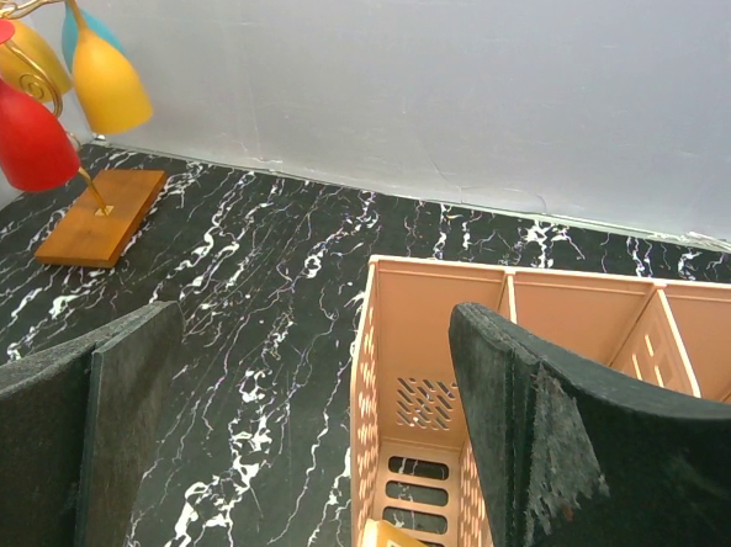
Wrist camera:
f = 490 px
Measured only along the gripper's pointing direction, how far away from the fingertips is the basket near (655, 330) in cm? 5.2
The basket near (655, 330): left or right of the hand? right
